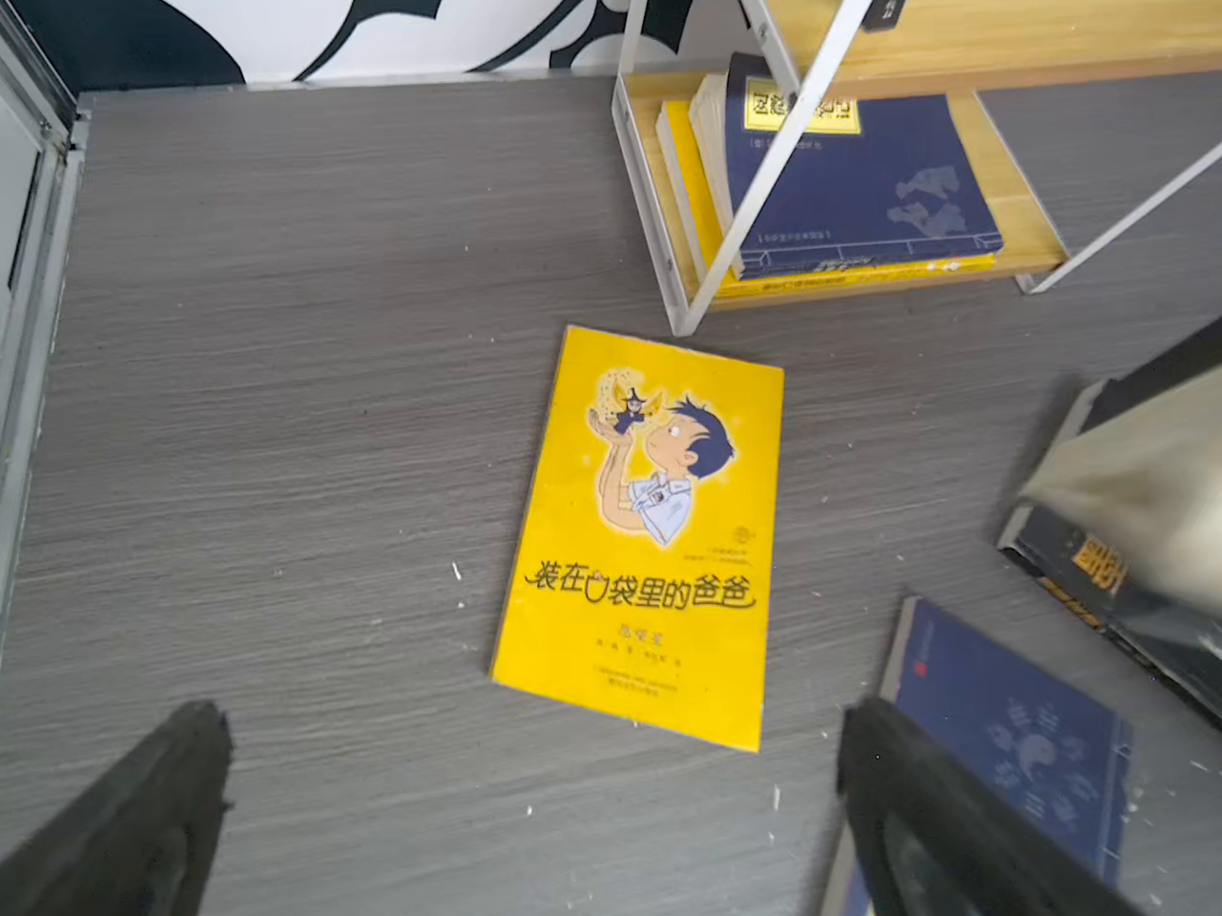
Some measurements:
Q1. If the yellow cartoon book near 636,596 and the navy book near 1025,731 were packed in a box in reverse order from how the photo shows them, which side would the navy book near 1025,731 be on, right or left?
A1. left

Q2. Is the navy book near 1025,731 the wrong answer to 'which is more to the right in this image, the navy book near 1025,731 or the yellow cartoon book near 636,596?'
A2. no

